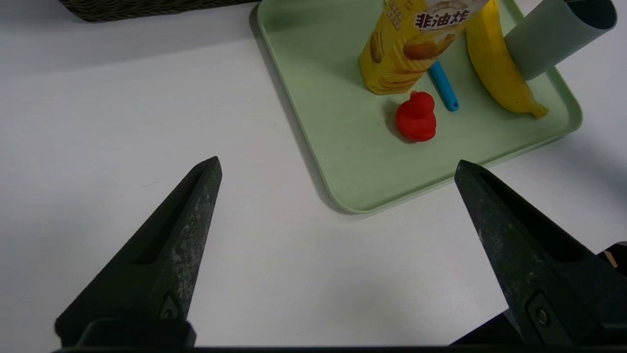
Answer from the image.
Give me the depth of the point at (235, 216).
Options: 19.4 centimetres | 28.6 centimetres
28.6 centimetres
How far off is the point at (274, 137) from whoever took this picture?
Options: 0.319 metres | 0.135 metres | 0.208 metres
0.319 metres
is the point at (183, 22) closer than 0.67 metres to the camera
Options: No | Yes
Yes
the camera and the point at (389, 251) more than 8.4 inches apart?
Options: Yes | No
Yes
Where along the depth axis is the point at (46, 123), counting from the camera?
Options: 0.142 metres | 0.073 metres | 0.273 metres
0.273 metres
